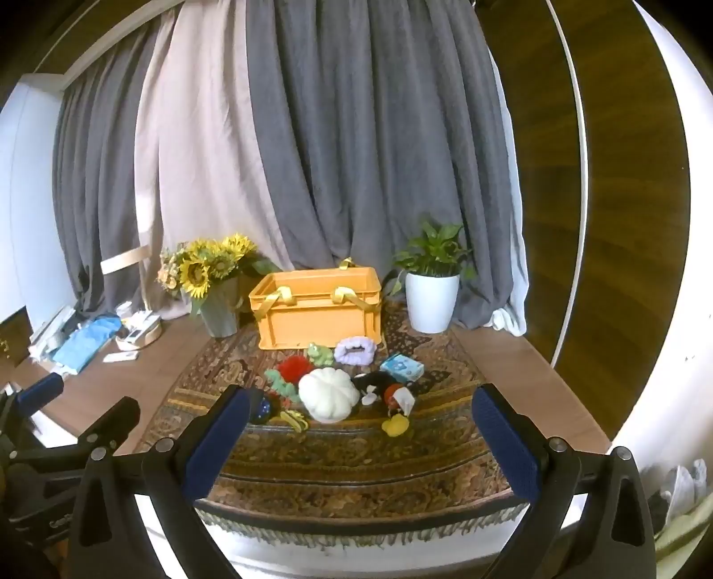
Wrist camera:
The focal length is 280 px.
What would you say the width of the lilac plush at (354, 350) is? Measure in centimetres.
8.3cm

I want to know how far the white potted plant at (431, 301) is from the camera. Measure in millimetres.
643mm

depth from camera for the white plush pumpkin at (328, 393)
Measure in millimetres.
407mm

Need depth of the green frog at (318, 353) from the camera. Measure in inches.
21.9in

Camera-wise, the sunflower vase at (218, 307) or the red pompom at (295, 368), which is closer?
the red pompom

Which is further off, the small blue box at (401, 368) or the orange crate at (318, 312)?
the orange crate

